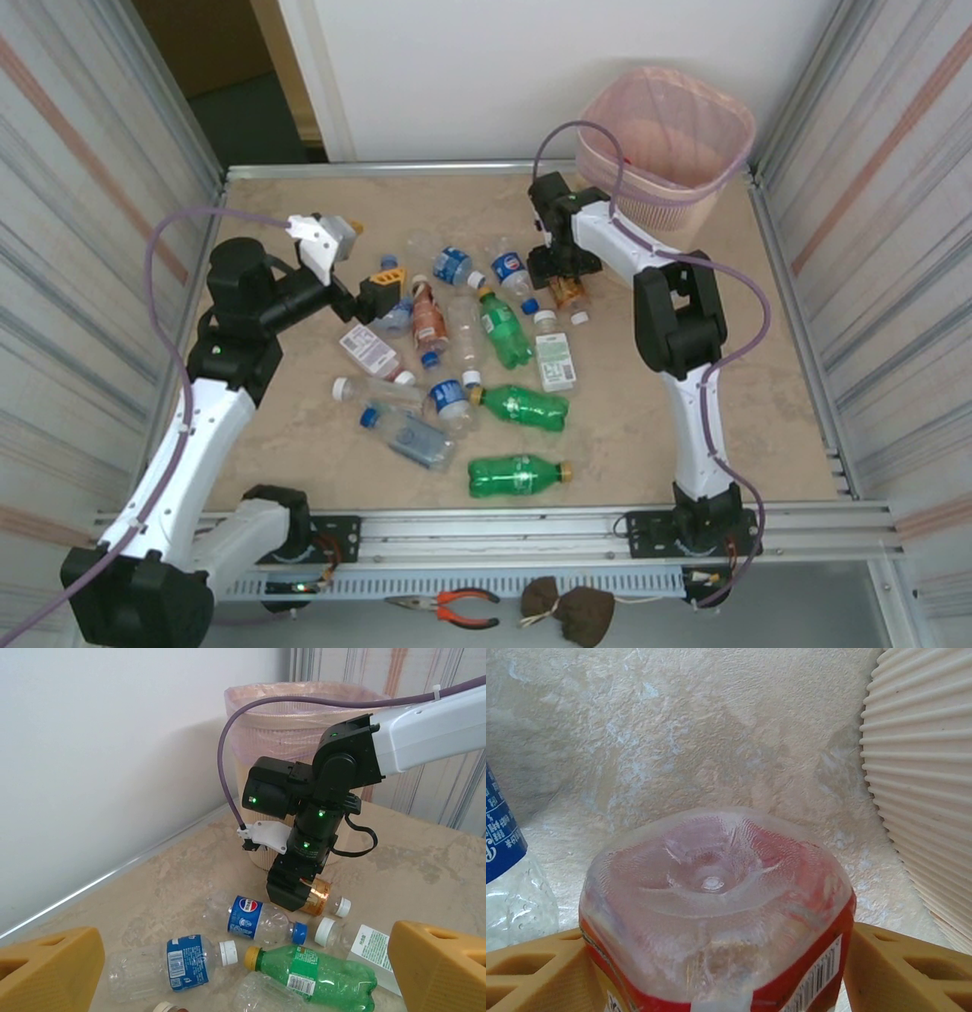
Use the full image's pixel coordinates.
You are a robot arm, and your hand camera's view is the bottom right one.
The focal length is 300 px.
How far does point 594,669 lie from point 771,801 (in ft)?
0.246

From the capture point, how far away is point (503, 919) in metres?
0.112

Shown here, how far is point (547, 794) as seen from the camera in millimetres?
105

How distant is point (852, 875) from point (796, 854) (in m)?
0.061

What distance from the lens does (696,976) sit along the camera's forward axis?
0.182 feet

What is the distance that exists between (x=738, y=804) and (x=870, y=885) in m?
0.066

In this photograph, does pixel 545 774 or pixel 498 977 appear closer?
pixel 498 977

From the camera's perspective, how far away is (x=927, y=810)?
0.088 m

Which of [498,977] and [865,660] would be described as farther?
[865,660]

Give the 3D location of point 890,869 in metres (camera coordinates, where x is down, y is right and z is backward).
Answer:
(0.017, 0.068, -0.126)

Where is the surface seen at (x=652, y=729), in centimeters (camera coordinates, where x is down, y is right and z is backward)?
(-3.5, -2.7, -10.3)

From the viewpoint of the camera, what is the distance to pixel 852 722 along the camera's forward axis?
0.110 m

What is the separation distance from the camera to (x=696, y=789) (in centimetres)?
11.0

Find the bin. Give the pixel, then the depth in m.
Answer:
[926,799], 0.086 m

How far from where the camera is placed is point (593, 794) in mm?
106

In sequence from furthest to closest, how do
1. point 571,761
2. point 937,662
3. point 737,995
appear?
point 571,761 > point 937,662 > point 737,995

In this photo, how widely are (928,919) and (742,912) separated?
0.112 metres

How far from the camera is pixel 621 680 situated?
9.8cm
